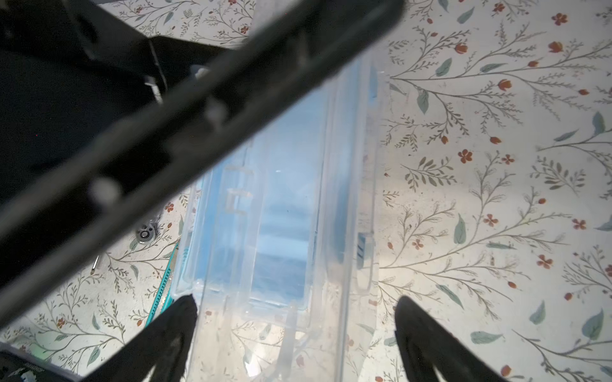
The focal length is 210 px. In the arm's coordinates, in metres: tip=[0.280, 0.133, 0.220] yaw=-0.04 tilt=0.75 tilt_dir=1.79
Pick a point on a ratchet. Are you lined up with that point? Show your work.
Ratchet: at (146, 233)
Where the gripper would land if lowered straight down: (328, 264)
Error right in the image ≈ -0.293 m
Error up in the image ≈ 0.044 m
Image right, in the arm's axes = (cos(yaw), sin(yaw)) = (cos(-0.04), sin(-0.04)) = (0.999, -0.040)
Image up, in the arm's axes = (-sin(yaw), cos(yaw)) = (0.040, 0.999)
Move = error right * image right + error up * image up = -0.293 * (0.999, -0.040) + 0.044 * (0.040, 0.999) = (-0.291, 0.056) m
Target = tip + move = (0.280, 0.133) + (-0.291, 0.056) = (-0.011, 0.189) m
Length of the move = sqrt((-0.291)^2 + 0.056^2) = 0.296 m
Lined up (within 0.02 m)? 0.296 >= 0.02, so no
